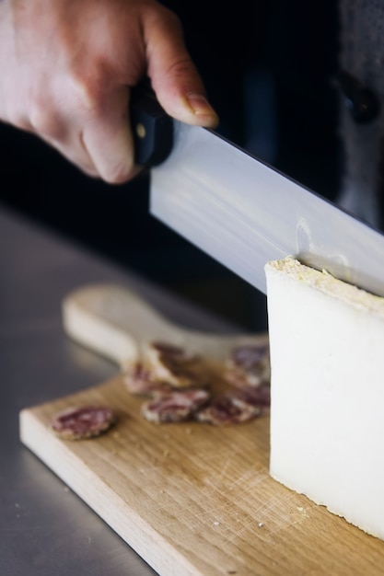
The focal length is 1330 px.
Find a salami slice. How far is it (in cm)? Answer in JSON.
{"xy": [174, 406], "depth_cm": 82.7}
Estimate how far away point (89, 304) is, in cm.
96.1
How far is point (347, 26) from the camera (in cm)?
90.4
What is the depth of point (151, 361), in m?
0.886
